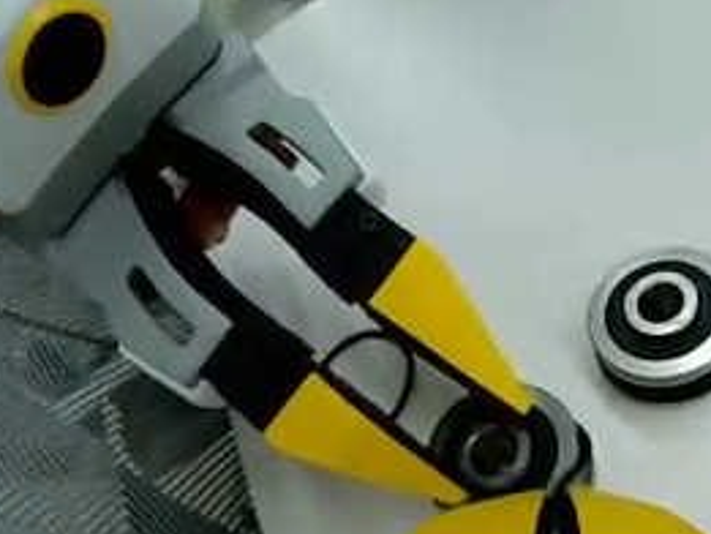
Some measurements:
range to the spot at (205, 235) = 19.1 centimeters.
sensor-to-spot at (488, 20) distance = 32.6 centimeters.
the spot at (578, 164) vs the spot at (257, 328) depth delta = 6.7 centimeters.
estimated 3D distance, the spot at (257, 328) to the spot at (578, 164) = 13.9 centimeters.
Euclidean the spot at (205, 235)–the spot at (363, 224) = 7.2 centimeters.
the spot at (363, 224) camera depth = 14.2 centimeters.
sensor-to-spot at (521, 448) distance = 13.1 centimeters.
depth to the spot at (183, 115) = 15.6 centimeters.
